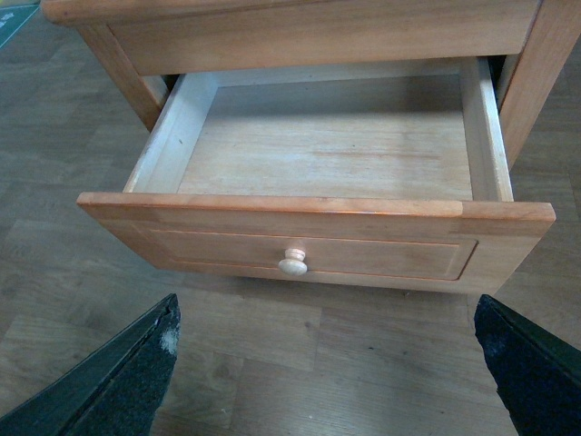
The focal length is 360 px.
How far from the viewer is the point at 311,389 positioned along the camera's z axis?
1.892 feet

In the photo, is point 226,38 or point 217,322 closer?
point 226,38

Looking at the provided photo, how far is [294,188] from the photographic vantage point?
1.342 feet

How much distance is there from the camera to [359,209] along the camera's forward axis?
255mm

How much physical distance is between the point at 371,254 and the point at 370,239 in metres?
0.03

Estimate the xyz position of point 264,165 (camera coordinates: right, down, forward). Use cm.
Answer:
(-3.2, -6.8, 43.4)

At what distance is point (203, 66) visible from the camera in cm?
37.0

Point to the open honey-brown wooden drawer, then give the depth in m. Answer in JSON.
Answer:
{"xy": [318, 207], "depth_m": 0.262}

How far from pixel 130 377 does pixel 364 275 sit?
293mm

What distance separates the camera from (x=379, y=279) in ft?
1.15

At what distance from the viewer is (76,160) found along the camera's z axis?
3.218 ft

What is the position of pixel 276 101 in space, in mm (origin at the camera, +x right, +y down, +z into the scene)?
(-20, -163, 485)

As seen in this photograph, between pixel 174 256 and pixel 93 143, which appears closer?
pixel 174 256

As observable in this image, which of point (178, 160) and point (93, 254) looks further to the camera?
point (93, 254)

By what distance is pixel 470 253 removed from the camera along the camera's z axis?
0.28 m

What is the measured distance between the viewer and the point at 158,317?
0.09 m

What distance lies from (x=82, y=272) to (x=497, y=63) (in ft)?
2.71

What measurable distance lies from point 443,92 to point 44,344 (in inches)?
32.58
